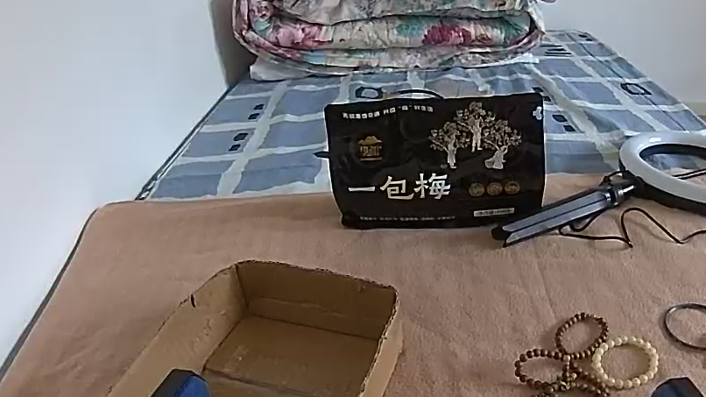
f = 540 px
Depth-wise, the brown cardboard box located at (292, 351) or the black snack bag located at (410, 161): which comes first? The brown cardboard box.
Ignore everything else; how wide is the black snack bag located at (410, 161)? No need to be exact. 15 cm.
